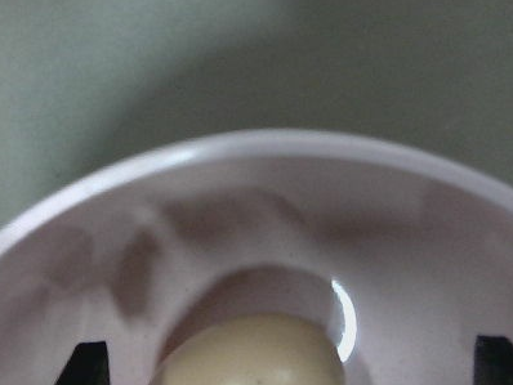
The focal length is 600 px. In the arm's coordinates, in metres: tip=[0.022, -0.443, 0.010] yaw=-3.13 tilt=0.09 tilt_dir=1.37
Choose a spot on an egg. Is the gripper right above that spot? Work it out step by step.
Egg: at (253, 383)
Spot straight below the gripper: (287, 355)
Gap right in the picture ≈ -0.008 m
Gap up in the picture ≈ 0.006 m (as if seen from straight overhead; perspective puts the point's pixel below the landing spot)
Picture right, in the arm's axes = (cos(yaw), sin(yaw)) = (cos(-3.13), sin(-3.13)) = (-1.000, -0.012)
Picture up, in the arm's axes = (-sin(yaw), cos(yaw)) = (0.012, -1.000)
Move = gap right × picture right + gap up × picture up = -0.008 × (-1.000, -0.012) + 0.006 × (0.012, -1.000) = (0.008, -0.006) m
Target = tip + move = (0.022, -0.443) + (0.008, -0.006) = (0.030, -0.449) m
Distance to move = √(0.008² + (-0.006)²) = 0.010 m
Lined up (within 0.02 m)? 0.010 < 0.02, so yes
